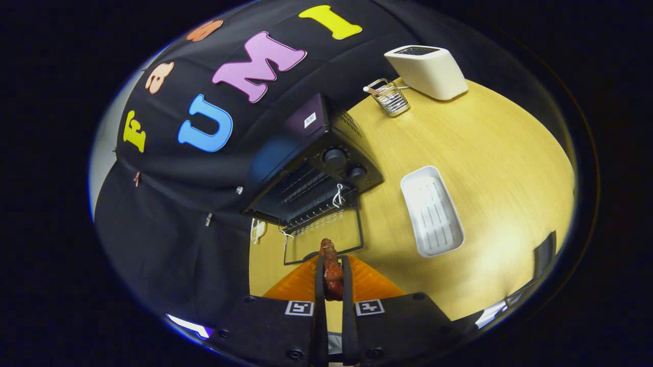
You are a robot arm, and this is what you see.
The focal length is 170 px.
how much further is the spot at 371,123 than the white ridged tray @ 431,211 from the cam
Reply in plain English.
The spot at 371,123 is farther from the camera than the white ridged tray @ 431,211 by 245 mm.
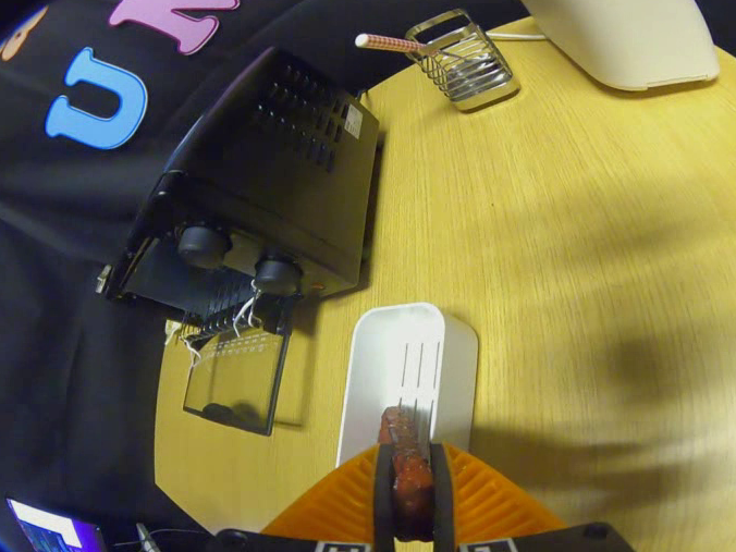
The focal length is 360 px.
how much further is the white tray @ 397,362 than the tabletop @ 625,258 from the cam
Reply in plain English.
The white tray @ 397,362 is farther from the camera than the tabletop @ 625,258 by 70 mm.
